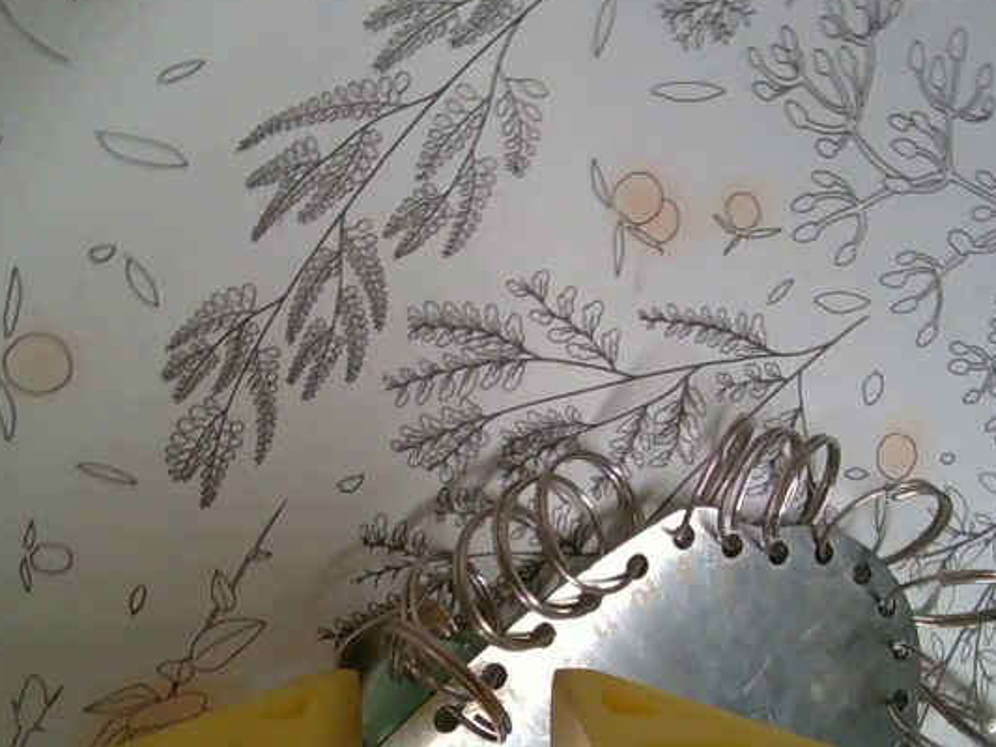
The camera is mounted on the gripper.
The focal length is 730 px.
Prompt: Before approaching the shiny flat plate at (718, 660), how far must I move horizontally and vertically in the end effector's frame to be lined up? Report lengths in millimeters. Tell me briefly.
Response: You'd move 47 mm right and 20 mm down.

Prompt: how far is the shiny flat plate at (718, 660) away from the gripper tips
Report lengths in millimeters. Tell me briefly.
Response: Roughly 59 mm.

